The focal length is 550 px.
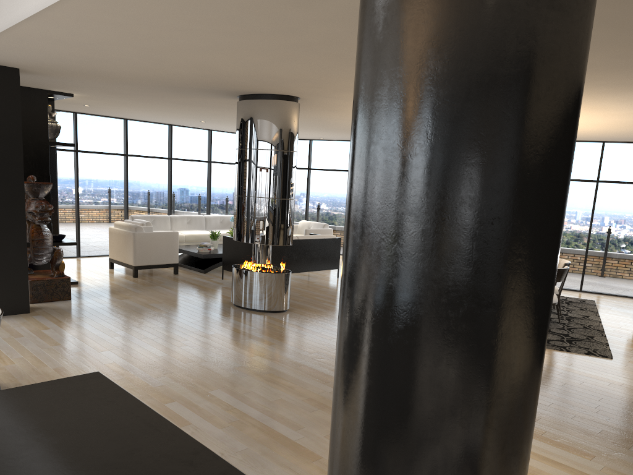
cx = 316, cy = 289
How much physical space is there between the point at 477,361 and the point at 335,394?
2.08 ft

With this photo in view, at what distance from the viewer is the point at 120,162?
36.0ft

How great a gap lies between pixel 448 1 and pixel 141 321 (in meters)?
5.35

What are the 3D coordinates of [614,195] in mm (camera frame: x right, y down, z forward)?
(5329, -1695, 9771)

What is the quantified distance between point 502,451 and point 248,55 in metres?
3.84

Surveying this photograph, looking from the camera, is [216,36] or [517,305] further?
[216,36]

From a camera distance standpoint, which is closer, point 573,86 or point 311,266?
point 573,86

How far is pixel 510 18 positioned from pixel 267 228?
5247 mm

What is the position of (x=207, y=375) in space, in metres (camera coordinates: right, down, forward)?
(-0.96, 0.75, 4.80)

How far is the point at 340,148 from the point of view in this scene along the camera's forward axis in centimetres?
1305

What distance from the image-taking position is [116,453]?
4.16 ft

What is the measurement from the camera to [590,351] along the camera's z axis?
6203 mm

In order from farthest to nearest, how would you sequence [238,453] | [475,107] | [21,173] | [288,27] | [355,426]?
[21,173], [288,27], [238,453], [355,426], [475,107]

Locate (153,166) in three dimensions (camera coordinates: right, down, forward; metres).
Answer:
(-3.43, -2.60, 11.48)

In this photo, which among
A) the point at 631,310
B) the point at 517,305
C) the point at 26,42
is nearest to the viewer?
the point at 517,305

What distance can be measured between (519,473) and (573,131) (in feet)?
4.57

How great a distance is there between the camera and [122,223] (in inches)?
366

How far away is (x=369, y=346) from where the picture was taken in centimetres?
218

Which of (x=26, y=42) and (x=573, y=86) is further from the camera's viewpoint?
(x=26, y=42)

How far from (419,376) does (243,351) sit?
141 inches

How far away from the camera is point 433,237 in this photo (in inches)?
79.2

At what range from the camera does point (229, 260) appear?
29.8 ft

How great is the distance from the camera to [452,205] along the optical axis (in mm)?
1978
